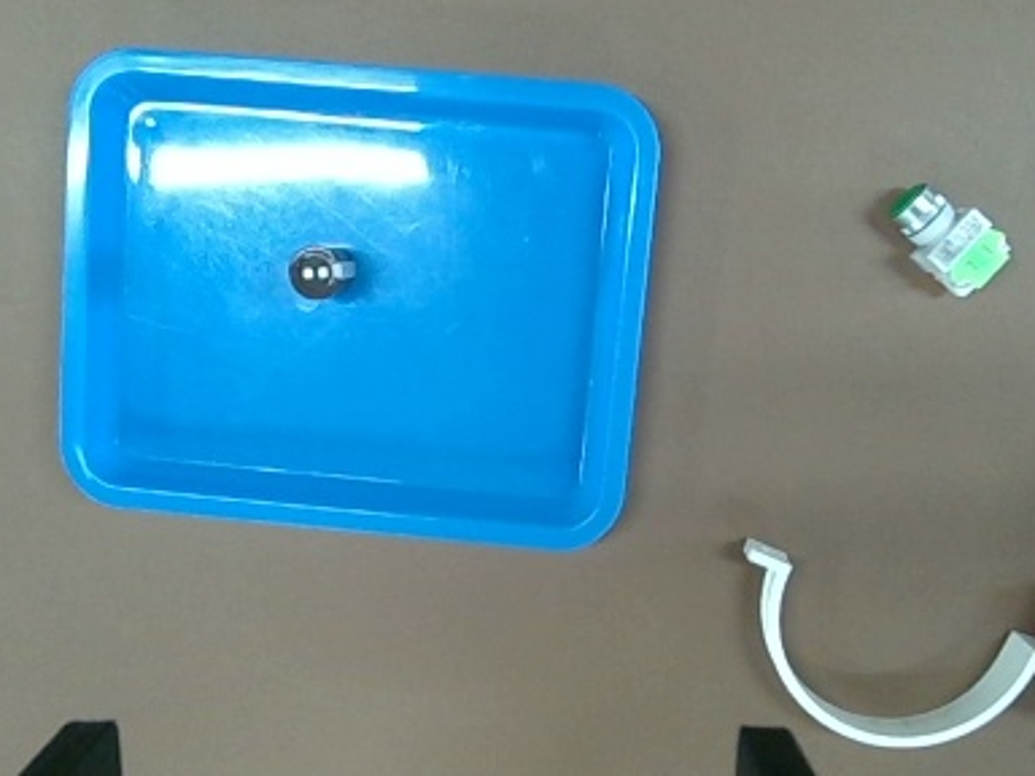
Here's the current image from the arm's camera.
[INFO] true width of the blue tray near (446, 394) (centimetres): 33.0
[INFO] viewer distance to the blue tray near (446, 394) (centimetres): 62.8
